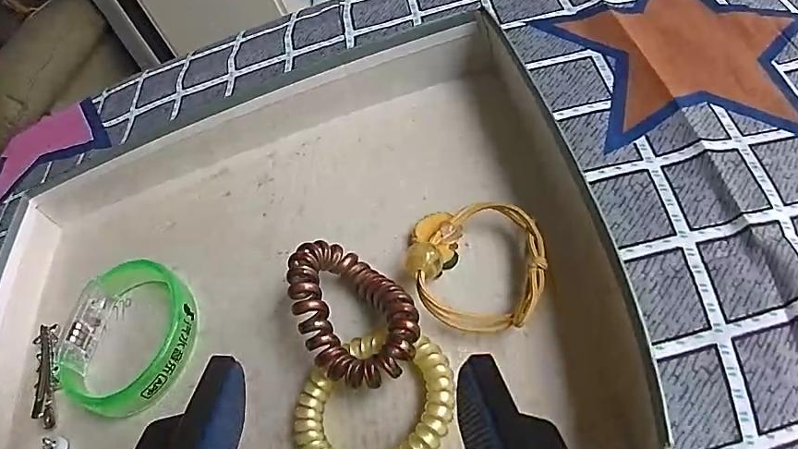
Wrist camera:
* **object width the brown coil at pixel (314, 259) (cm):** 5.0
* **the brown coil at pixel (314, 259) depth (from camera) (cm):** 20.3
